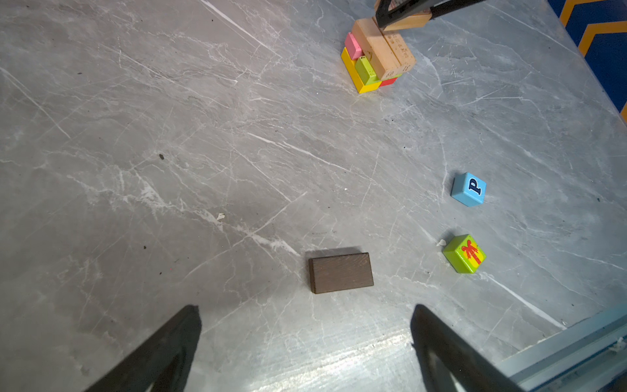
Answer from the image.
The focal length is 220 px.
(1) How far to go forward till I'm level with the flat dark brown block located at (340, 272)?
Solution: 9.4 cm.
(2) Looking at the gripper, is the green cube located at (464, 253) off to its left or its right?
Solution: Right.
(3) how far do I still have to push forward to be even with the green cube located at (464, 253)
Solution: 12.0 cm.
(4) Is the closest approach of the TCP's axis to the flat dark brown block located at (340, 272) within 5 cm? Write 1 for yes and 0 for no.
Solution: 0
